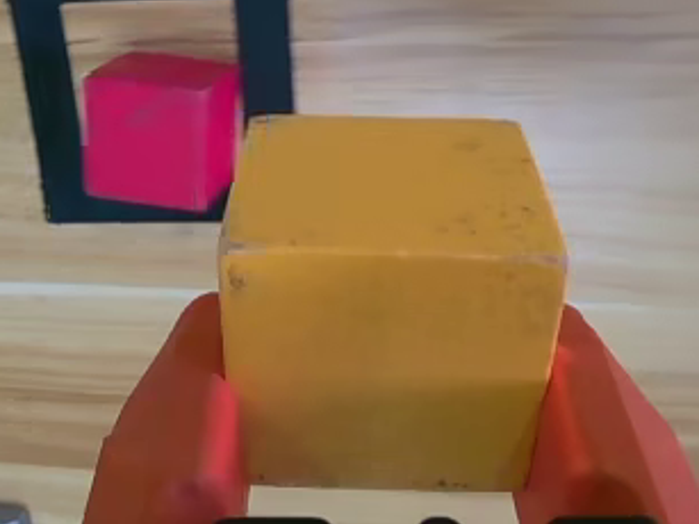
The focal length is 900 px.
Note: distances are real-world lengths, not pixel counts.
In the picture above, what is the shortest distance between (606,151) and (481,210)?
0.663 ft

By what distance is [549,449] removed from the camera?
0.381ft

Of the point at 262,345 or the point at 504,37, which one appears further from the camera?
the point at 504,37

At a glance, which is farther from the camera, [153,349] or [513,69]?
[153,349]

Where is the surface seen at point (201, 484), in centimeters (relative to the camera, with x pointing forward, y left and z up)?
(10.2, 1.7, -2.5)

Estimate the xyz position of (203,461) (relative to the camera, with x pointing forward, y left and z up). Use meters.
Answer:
(0.104, 0.017, -0.023)

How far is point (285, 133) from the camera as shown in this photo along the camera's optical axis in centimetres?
13.2

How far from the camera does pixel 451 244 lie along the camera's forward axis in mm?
110

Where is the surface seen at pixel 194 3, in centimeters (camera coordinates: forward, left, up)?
(30.5, 5.3, 8.8)

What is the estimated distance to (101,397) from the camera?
1.244 feet

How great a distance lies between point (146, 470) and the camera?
10.3 cm

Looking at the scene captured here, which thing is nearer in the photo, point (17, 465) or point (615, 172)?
point (615, 172)

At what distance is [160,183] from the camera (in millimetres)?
288

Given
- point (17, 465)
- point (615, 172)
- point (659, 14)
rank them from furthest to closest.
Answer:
point (17, 465) → point (615, 172) → point (659, 14)

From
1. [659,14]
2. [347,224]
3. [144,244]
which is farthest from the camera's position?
[144,244]

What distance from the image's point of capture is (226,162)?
0.308m

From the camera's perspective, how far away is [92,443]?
0.390 metres

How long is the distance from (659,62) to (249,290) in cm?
22.0

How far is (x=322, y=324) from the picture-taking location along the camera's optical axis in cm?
11.5

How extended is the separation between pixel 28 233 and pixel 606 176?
0.724ft

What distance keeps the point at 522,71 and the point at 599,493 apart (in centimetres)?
21.7

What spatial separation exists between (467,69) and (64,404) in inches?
8.76

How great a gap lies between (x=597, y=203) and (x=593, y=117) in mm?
31
